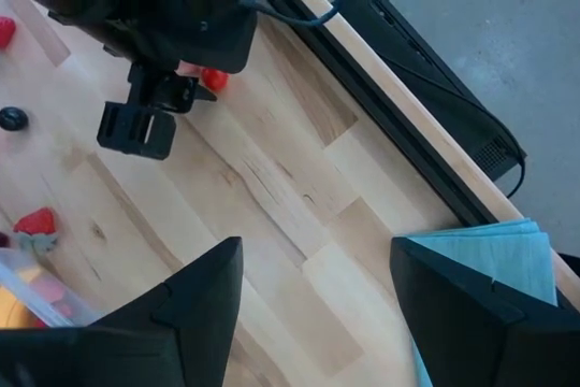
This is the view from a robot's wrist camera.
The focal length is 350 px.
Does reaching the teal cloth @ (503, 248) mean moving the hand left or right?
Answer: right
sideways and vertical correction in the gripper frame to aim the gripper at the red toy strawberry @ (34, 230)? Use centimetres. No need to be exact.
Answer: Move 26 centimetres left and 10 centimetres down.
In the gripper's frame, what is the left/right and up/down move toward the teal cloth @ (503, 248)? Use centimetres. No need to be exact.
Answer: Shift 16 centimetres right and 9 centimetres down.
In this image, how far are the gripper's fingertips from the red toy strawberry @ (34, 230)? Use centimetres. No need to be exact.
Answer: approx 35 centimetres
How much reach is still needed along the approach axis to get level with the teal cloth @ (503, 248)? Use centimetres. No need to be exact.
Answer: The teal cloth @ (503, 248): 15 centimetres.
